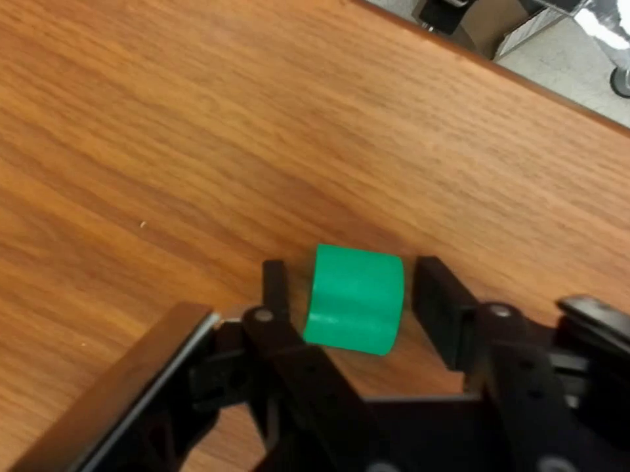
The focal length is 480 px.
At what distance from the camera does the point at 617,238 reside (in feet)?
0.585

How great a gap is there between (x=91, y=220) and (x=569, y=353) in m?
0.153

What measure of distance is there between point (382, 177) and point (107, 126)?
0.100m

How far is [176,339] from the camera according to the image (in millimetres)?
107

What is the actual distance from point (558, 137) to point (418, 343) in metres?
0.087

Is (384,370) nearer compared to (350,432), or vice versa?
(350,432)

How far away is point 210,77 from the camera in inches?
6.62

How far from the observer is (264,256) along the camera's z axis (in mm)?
172

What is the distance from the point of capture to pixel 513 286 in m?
0.176

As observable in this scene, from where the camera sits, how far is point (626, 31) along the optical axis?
209mm

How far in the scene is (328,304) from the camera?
15.8cm

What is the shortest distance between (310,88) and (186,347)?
0.340ft

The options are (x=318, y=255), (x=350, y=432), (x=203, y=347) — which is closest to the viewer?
(x=350, y=432)

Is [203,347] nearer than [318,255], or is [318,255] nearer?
[203,347]

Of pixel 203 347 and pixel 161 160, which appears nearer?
pixel 203 347

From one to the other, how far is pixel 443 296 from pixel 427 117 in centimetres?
6.5

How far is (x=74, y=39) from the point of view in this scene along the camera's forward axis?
166 mm

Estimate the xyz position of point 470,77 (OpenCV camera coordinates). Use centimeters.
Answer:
(5.4, -5.5, 17.3)

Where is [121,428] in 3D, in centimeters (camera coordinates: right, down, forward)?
(-3.3, 3.3, 8.0)

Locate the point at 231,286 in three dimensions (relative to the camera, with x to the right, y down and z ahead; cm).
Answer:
(-3.0, 1.8, 17.2)

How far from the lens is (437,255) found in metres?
0.173

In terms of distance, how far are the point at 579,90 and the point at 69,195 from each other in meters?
1.015

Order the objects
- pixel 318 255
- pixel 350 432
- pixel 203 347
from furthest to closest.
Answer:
pixel 318 255
pixel 203 347
pixel 350 432
